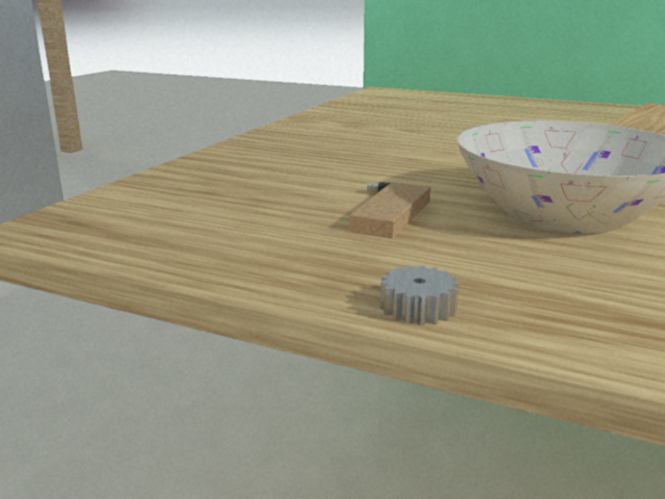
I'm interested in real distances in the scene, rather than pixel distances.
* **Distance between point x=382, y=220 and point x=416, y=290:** 149 mm
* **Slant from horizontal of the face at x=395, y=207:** 0 degrees
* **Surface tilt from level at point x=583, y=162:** 50 degrees
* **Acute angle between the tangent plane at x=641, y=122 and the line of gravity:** 72 degrees
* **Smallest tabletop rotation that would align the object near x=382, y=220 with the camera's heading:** 24 degrees
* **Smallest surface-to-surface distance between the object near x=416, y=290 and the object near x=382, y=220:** 103 mm
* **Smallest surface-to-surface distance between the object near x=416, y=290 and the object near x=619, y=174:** 134 mm
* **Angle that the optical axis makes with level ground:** 22 degrees
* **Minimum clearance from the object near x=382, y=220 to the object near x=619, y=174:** 44 mm
